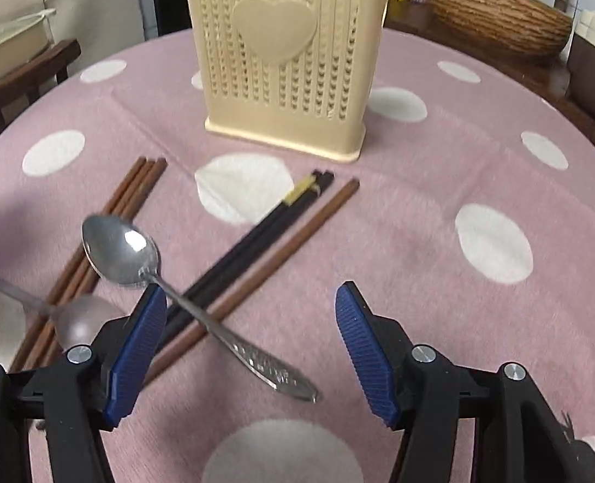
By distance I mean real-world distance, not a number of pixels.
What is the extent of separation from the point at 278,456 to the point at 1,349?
163 mm

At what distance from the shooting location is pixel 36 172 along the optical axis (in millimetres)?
226

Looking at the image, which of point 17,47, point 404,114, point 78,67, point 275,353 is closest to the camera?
point 275,353

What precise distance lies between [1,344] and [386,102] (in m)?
0.386

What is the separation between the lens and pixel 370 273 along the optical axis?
7.55 inches

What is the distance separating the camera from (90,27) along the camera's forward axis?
701 millimetres

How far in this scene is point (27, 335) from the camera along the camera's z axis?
0.456 ft

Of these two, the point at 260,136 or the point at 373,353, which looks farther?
the point at 260,136

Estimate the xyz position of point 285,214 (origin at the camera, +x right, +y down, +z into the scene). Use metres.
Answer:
(-0.007, -0.017, 0.210)

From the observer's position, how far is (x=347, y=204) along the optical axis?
225 millimetres

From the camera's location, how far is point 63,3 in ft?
1.919

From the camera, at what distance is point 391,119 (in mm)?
300

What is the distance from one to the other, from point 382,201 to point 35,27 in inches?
25.94

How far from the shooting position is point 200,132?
0.268 metres

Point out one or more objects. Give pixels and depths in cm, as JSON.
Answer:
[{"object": "cream perforated utensil holder", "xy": [286, 52], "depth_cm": 19.5}, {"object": "single brown chopstick", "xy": [286, 251], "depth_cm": 19.4}, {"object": "metal spoon", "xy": [124, 254], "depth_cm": 17.5}, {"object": "woven basin", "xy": [496, 9], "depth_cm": 44.0}]

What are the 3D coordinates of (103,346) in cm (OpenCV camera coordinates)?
(-5.1, 3.0, 7.7)

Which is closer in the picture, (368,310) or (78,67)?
(368,310)

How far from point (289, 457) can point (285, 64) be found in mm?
228
